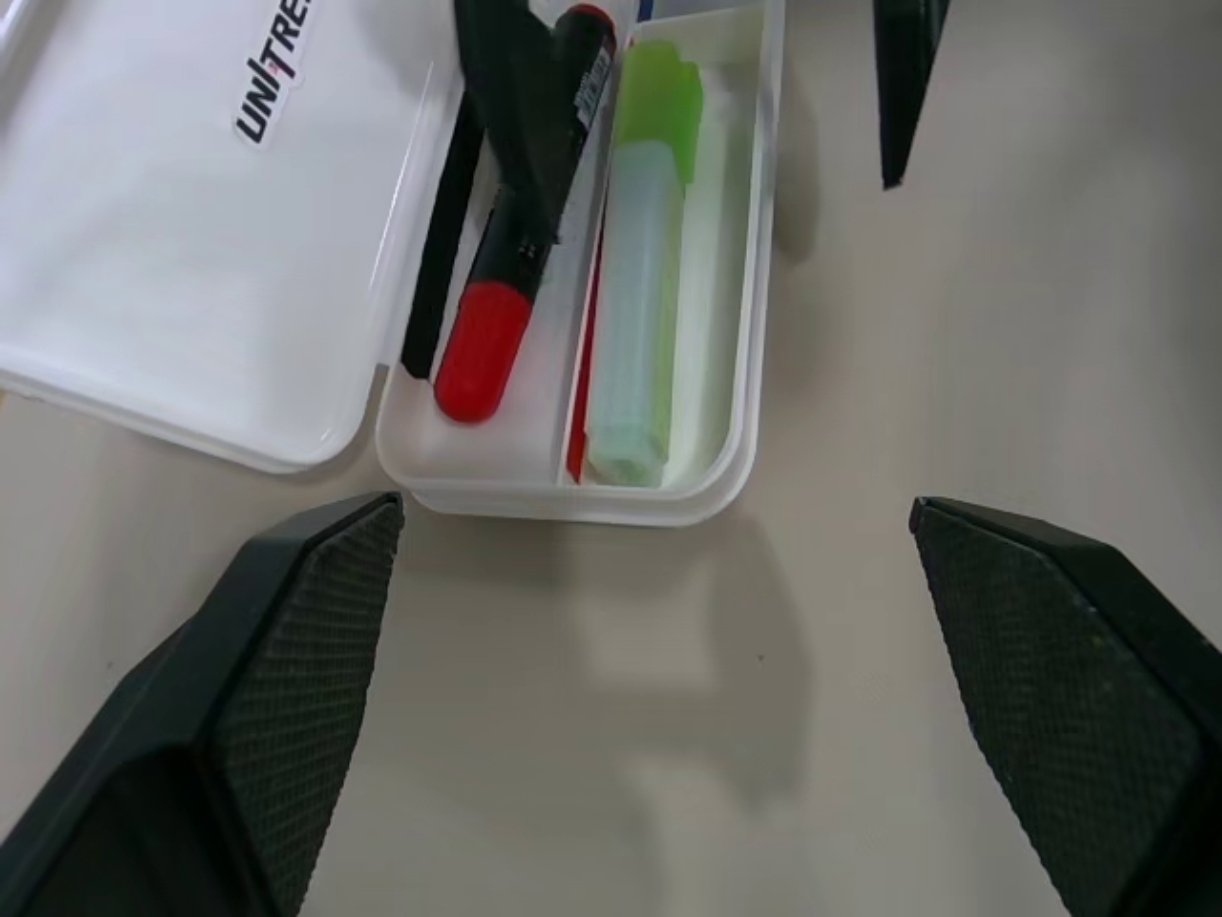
Operator: Give your best guess for how wide the red cap at x=493, y=314 is.
Robot: Approximately 1.4 cm
Operator: Tell me the distance between the green highlighter at x=659, y=109 and the red cap at x=493, y=314.
Robot: Approximately 6.2 cm
Operator: will need to grip the green highlighter at x=659, y=109, how wide is it
Robot: Approximately 1.7 cm
